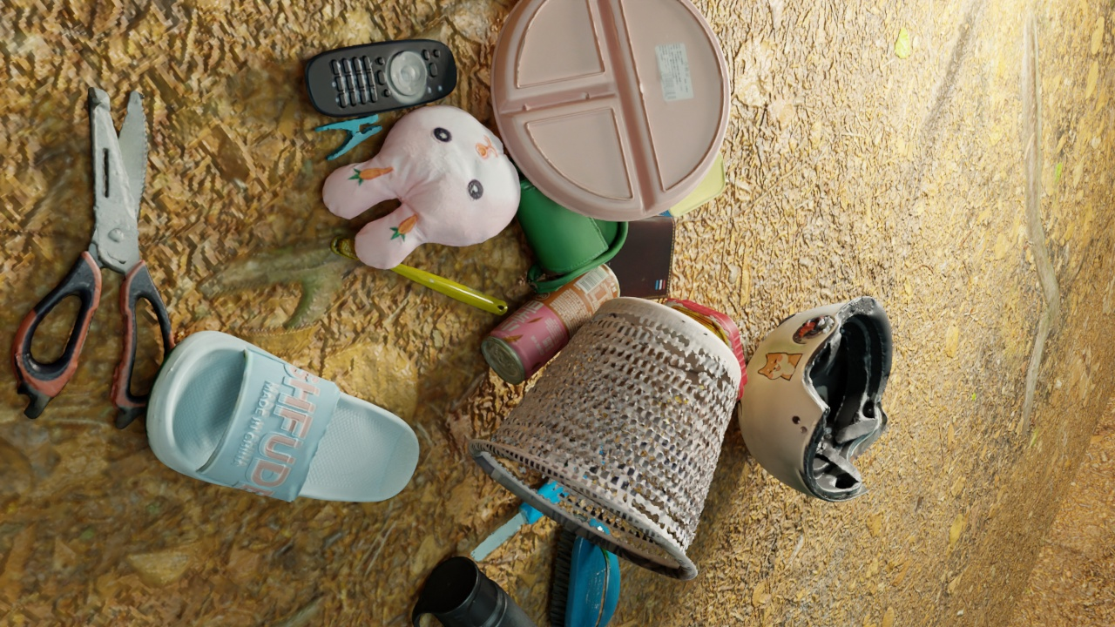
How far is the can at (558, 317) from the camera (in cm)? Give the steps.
Endpoints: (492, 370), (610, 268)
Real span ≈ 15.2 cm
Apparent span = √((610 − 492)² + (370 − 268)²) = 156 px
Focal length ≈ 800 px
Depth = focal length × real span / apparent span = 800 × 15.2 / 156 = 77.9 cm
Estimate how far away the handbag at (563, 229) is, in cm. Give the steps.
Endpoints: (535, 186), (536, 292)
Real span ≈ 10.1 cm
Apparent span = √((536 − 535)² + (292 − 186)²) = 106 px
Depth = focal length × real span / apparent span = 800 × 10.1 / 106 = 76.2 cm
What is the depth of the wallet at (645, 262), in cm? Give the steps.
Endpoints: (650, 217), (650, 299)
Real span ≈ 9.0 cm
Apparent span = 299 − 217 = 82 px
Depth = focal length × real span / apparent span = 800 × 9.0 / 82 = 87.8 cm
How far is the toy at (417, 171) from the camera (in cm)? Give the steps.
Endpoints: (355, 253), (508, 157)
Real span ≈ 14.7 cm
Apparent span = √((508 − 355)² + (253 − 157)²) = 181 px
Depth = focal length × real span / apparent span = 800 × 14.7 / 181 = 65.0 cm
